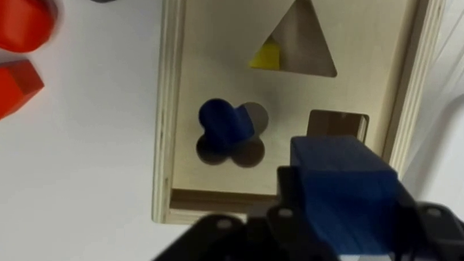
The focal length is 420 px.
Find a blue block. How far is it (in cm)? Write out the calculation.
Location: (348, 178)
Edge pixels: (303, 195), (396, 195)
Size in the image = 396 − 303 = 93 px
Real size ≈ 3.1 cm
Distance = focal length × real size / size in the image = 420 × 3.1 / 93 = 14.0 cm
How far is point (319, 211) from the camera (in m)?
0.144
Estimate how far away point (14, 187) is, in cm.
37.1
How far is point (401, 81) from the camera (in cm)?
23.5
